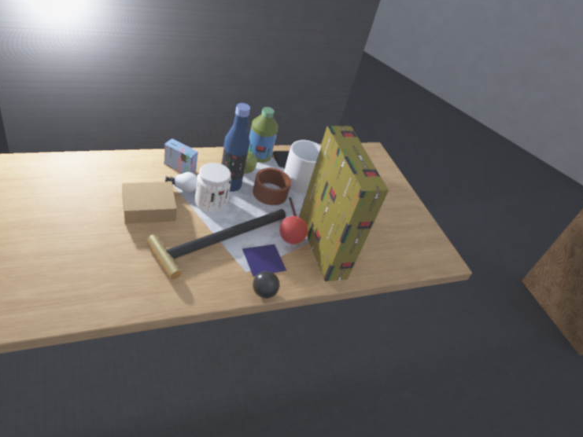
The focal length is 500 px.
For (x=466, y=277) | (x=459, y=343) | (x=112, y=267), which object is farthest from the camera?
(x=459, y=343)

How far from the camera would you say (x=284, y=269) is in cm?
111.3

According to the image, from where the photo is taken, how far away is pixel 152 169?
125.8 cm

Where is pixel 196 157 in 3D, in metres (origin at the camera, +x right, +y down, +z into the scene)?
(-0.238, -0.152, 1.248)

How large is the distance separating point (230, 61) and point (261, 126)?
33.3cm

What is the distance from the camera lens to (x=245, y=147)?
3.857 ft

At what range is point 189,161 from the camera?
1233mm

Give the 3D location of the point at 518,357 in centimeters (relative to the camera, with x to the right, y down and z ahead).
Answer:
(86.5, 53.1, 193.4)

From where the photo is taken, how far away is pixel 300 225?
3.745 feet

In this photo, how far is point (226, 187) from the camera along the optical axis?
1.149 metres

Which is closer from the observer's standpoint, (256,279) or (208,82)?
(256,279)

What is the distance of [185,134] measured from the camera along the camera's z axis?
164.5 cm

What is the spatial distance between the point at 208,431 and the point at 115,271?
0.709 metres

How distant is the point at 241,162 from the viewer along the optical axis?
1203 millimetres

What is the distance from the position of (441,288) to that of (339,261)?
1.174 meters

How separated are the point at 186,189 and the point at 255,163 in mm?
201

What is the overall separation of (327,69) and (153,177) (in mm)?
724

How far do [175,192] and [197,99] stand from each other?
46.8cm

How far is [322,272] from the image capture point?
3.691ft

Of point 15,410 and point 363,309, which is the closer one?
point 15,410

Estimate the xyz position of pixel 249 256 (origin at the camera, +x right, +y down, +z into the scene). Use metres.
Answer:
(-0.095, 0.085, 1.117)

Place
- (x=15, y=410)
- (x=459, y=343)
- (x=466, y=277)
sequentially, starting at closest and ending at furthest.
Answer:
(x=466, y=277)
(x=15, y=410)
(x=459, y=343)

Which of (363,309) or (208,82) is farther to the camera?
(363,309)
